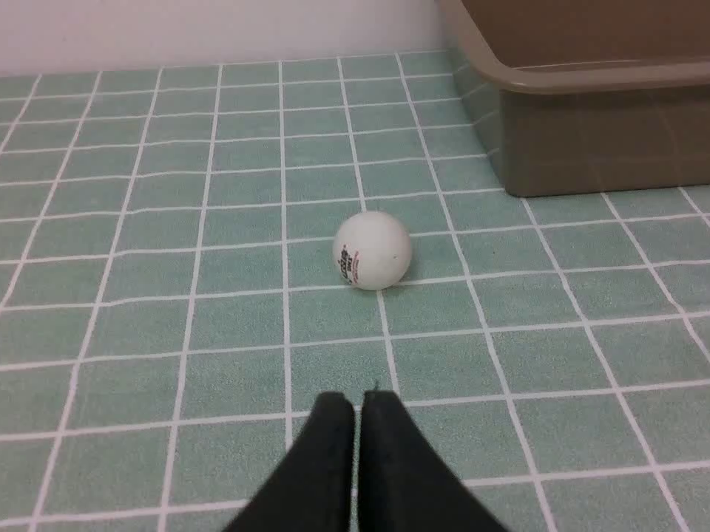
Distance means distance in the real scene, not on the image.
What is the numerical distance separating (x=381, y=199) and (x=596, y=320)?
143 mm

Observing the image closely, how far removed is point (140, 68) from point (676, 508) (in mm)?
478

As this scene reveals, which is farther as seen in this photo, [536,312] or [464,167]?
[464,167]

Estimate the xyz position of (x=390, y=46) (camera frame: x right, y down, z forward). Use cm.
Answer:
(2.9, -18.1, 55.5)

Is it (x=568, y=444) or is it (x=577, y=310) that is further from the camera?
(x=577, y=310)

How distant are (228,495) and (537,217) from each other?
0.237 meters

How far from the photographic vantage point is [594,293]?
1.120 ft

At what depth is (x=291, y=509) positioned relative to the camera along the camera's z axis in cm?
7.7

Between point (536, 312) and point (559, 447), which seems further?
point (536, 312)

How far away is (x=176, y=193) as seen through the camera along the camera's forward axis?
0.403m

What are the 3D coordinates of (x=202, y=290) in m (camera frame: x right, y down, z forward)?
(-0.078, 0.012, 0.338)

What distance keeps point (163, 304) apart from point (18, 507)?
114 mm

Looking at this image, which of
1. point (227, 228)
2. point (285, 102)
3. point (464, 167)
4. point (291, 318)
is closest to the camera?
point (291, 318)

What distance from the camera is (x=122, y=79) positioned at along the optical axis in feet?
1.700

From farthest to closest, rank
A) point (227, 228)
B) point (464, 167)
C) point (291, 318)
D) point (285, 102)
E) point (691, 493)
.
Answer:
point (285, 102) → point (464, 167) → point (227, 228) → point (291, 318) → point (691, 493)

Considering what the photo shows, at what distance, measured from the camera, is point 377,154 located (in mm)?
441

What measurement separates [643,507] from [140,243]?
0.897 feet

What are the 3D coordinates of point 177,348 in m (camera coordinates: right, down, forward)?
(-0.082, 0.038, 0.308)

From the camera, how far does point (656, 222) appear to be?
388 millimetres

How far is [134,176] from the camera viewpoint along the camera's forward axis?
41.6cm

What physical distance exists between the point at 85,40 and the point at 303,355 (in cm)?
35.8

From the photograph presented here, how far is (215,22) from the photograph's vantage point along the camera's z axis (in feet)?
1.718

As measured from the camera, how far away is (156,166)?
425 mm
